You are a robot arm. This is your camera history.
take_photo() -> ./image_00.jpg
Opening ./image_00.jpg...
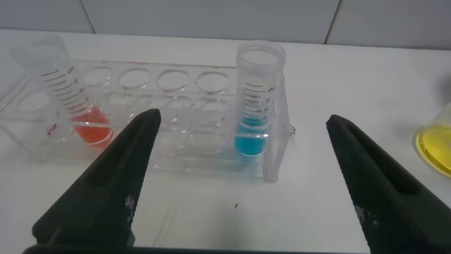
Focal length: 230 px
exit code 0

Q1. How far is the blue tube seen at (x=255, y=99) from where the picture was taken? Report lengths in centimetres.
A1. Estimated at 15.7 centimeters.

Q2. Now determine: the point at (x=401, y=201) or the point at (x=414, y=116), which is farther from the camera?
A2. The more distant is the point at (x=414, y=116).

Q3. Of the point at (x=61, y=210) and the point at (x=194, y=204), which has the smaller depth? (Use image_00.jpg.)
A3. I'd say the point at (x=61, y=210).

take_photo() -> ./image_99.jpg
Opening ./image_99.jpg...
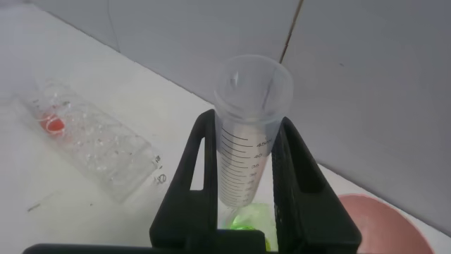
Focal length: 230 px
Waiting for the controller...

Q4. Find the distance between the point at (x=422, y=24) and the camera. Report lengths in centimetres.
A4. Roughly 22.0 centimeters.

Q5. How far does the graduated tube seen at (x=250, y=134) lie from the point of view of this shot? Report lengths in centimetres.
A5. 10.5 centimeters, roughly.

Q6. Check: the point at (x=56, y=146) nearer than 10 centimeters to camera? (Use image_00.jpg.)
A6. no

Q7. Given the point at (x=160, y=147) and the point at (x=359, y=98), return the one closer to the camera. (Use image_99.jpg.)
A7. the point at (x=359, y=98)

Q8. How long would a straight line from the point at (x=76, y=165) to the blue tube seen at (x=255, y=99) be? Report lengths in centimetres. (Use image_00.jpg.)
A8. Best guess: 19.8 centimeters.

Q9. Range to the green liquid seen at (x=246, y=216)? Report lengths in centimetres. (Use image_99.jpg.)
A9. Roughly 35.5 centimeters from the viewpoint.

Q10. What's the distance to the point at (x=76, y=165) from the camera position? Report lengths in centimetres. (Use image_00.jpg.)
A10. Estimated at 23.5 centimeters.

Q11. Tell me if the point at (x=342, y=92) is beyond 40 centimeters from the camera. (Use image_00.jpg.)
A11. no

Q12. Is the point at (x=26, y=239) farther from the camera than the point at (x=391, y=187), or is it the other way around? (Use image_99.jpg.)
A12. The point at (x=391, y=187) is further away.

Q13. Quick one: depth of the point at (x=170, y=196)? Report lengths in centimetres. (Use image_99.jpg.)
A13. Depth: 7.9 centimeters.

